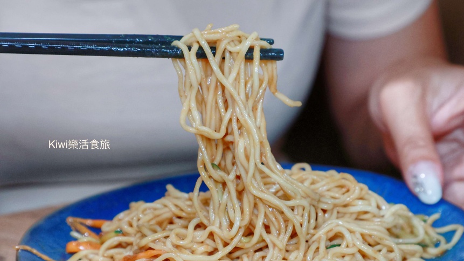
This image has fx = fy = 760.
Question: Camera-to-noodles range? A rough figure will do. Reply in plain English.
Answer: Roughly 0.41 m from the viewpoint.

